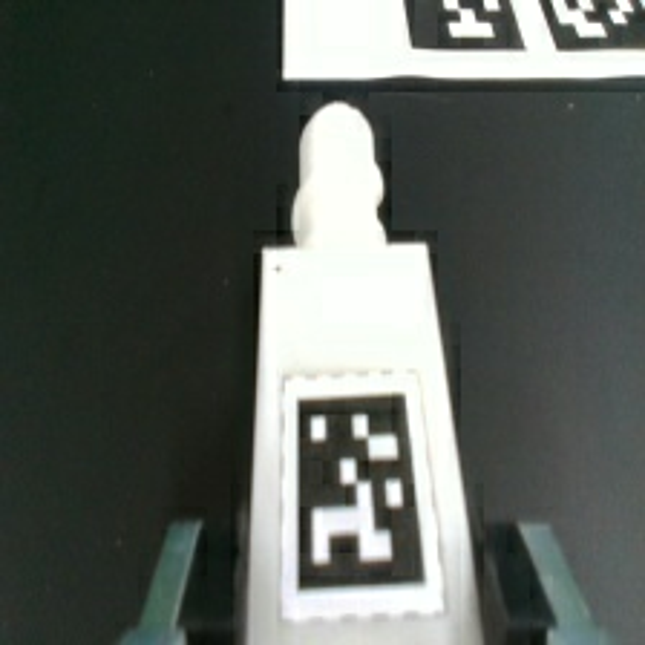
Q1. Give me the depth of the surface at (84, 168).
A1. Approximately 16 cm.

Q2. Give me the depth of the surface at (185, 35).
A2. Approximately 19 cm.

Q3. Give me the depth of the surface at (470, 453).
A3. Approximately 12 cm.

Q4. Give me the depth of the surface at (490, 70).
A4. Approximately 18 cm.

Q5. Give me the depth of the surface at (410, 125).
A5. Approximately 17 cm.

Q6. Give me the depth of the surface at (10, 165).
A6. Approximately 16 cm.

